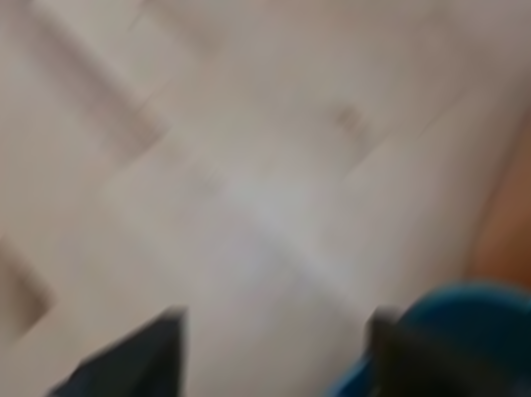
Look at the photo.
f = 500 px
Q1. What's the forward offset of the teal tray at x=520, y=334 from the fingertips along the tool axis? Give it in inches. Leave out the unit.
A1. 1.4

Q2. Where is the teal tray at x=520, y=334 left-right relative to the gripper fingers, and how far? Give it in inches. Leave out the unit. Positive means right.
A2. +3.0

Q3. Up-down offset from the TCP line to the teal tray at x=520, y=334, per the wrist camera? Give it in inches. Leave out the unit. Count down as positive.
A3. +0.9

